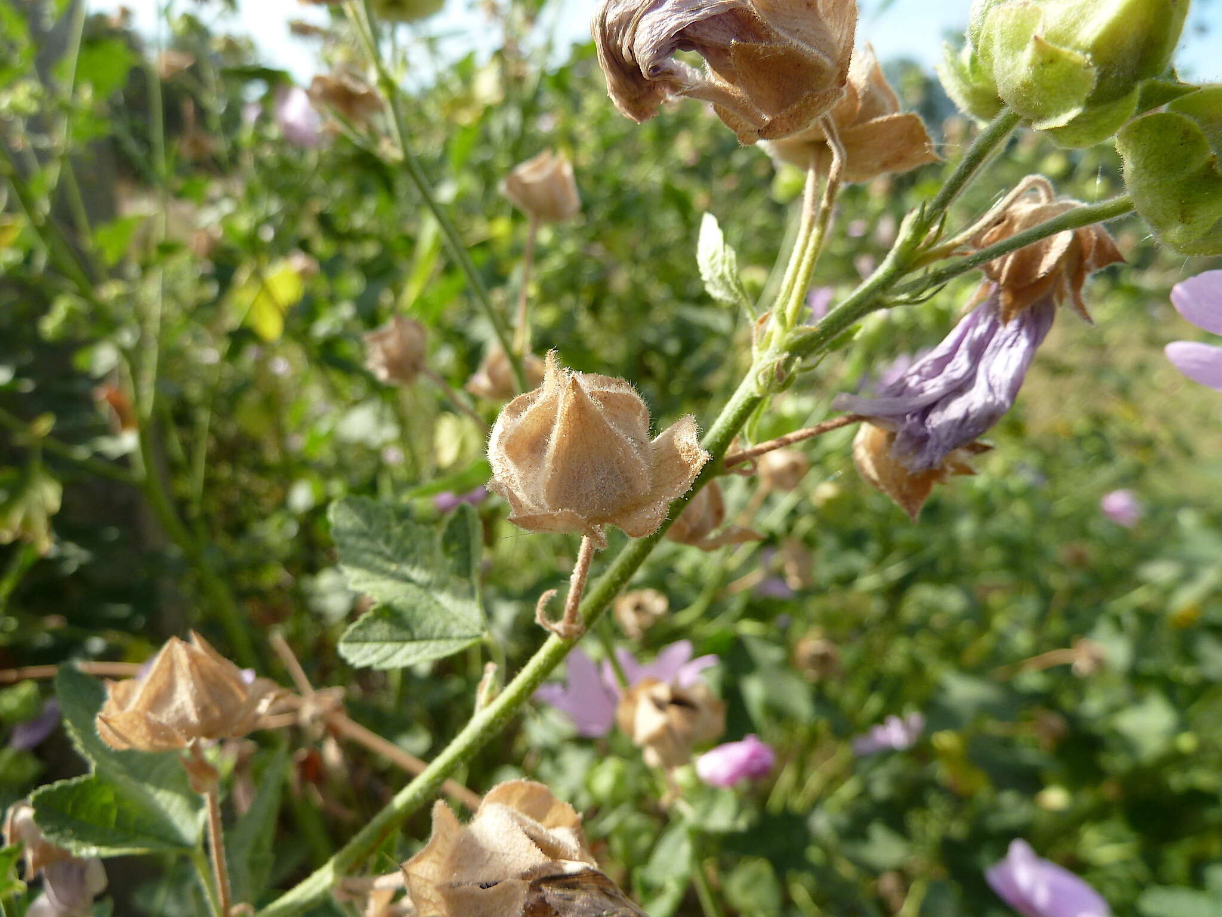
Which one is closer to the lens, the green plant stem at pixel (1023, 241) or the green leaf at pixel (114, 787), in this image? Answer in a sentence. Comparing the green plant stem at pixel (1023, 241) with the green leaf at pixel (114, 787), the nearer to the camera is the green plant stem.
Which one is closer to the lens, the purple flower at pixel (957, 384) or the papery brown capsule at pixel (588, 457), in this image? Answer in a sentence. Comparing the purple flower at pixel (957, 384) with the papery brown capsule at pixel (588, 457), the nearer to the camera is the papery brown capsule.
Which one is closer to the lens, the surface at (598, 457) or the surface at (933, 399), in this image? Answer in a sentence. Comparing the surface at (598, 457) with the surface at (933, 399), the nearer to the camera is the surface at (598, 457).
If I'm looking through this camera, how far away is the surface at (1019, 214)? Answer in a sentence. The depth of the surface at (1019, 214) is 9.7 centimetres.
How far away from the viewer does the surface at (998, 348) sit? Answer in a sentence. From the viewpoint of this photo, the surface at (998, 348) is 10.7 centimetres away.
